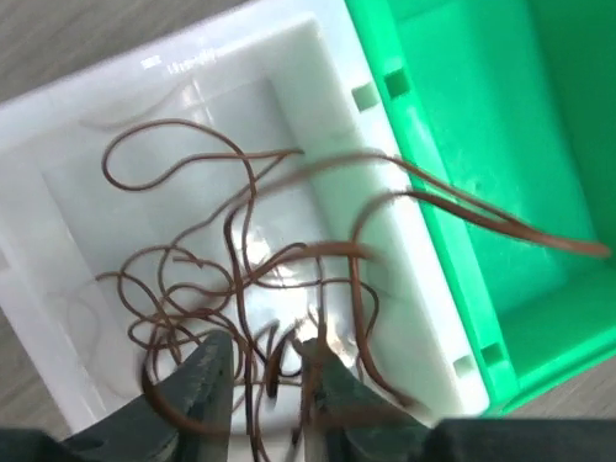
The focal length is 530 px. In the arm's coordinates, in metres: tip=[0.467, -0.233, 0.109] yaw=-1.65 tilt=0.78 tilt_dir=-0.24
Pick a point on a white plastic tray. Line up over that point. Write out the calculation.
White plastic tray: at (271, 48)
Where the gripper would land: (239, 304)
Gap right in the picture ≈ 0.002 m
Gap up in the picture ≈ 0.082 m
Picture right, in the arm's axes = (cos(yaw), sin(yaw)) = (cos(-1.65), sin(-1.65)) = (-0.079, -0.997)
Picture up, in the arm's axes = (-sin(yaw), cos(yaw)) = (0.997, -0.079)
Move = gap right * picture right + gap up * picture up = 0.002 * (-0.079, -0.997) + 0.082 * (0.997, -0.079) = (0.082, -0.008) m
New position = tip + move = (0.467, -0.233) + (0.082, -0.008) = (0.549, -0.241) m
Distance to move = sqrt(0.082^2 + (-0.008)^2) = 0.082 m
Lined up before moving (within 0.02 m)? 0.082 >= 0.02, so no
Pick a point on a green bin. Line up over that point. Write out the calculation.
Green bin: at (568, 89)
Where the gripper would land: (239, 304)
Gap right in the picture ≈ 0.142 m
Gap up in the picture ≈ 0.093 m
Picture right, in the arm's axes = (cos(yaw), sin(yaw)) = (cos(-1.65), sin(-1.65)) = (-0.079, -0.997)
Picture up, in the arm's axes = (-sin(yaw), cos(yaw)) = (0.997, -0.079)
Move = gap right * picture right + gap up * picture up = 0.142 * (-0.079, -0.997) + 0.093 * (0.997, -0.079) = (0.082, -0.149) m
New position = tip + move = (0.467, -0.233) + (0.082, -0.149) = (0.549, -0.382) m
Distance to move = sqrt(0.082^2 + (-0.149)^2) = 0.170 m
Lined up before moving (within 0.02 m)? 0.170 >= 0.02, so no
